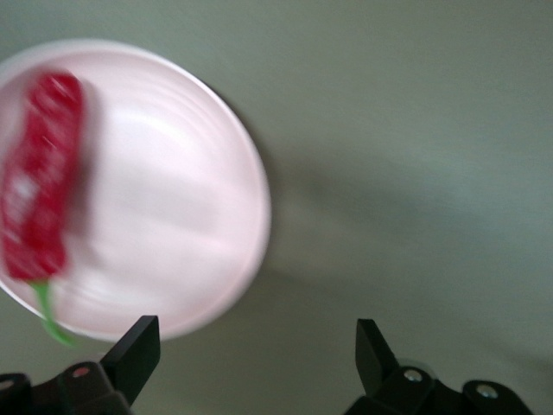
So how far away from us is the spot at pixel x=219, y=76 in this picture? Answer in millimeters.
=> About 223mm.
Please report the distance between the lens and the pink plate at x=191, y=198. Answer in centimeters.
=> Roughly 23.8cm.
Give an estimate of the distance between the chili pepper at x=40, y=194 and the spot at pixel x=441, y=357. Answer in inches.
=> About 13.0in apart.
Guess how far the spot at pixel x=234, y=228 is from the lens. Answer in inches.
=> The camera is 9.4in from the spot at pixel x=234, y=228.
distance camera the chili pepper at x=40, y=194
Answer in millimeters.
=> 201mm.
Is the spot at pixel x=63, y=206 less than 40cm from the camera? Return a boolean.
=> true
